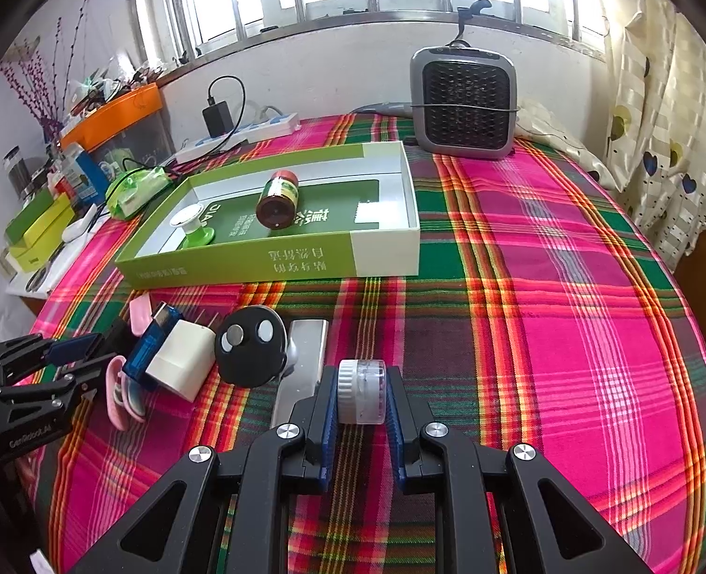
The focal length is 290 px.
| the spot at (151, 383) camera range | 13.5 centimetres |
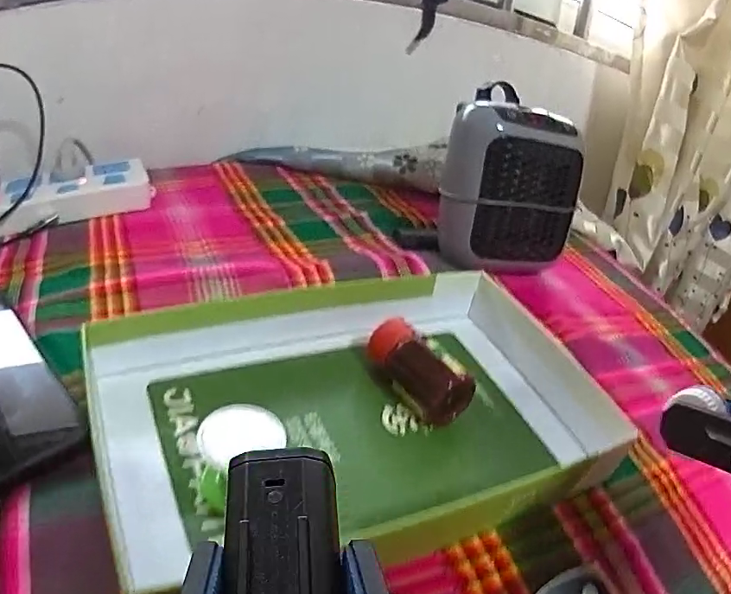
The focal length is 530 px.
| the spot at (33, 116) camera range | 45.2 centimetres |
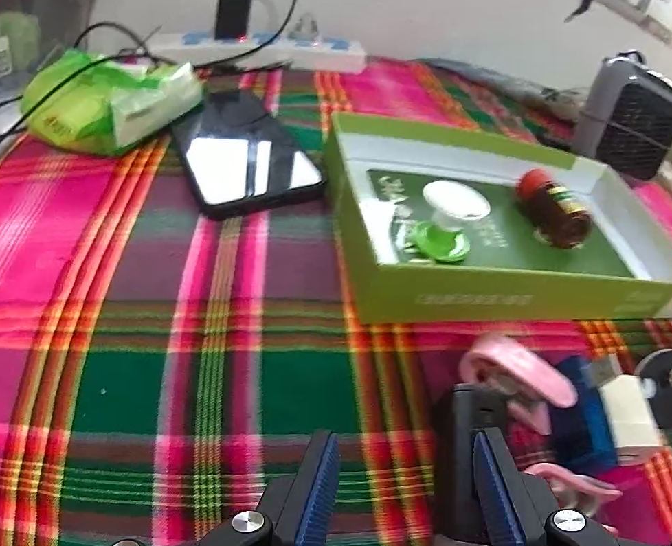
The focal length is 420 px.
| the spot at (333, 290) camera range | 19.6 centimetres |
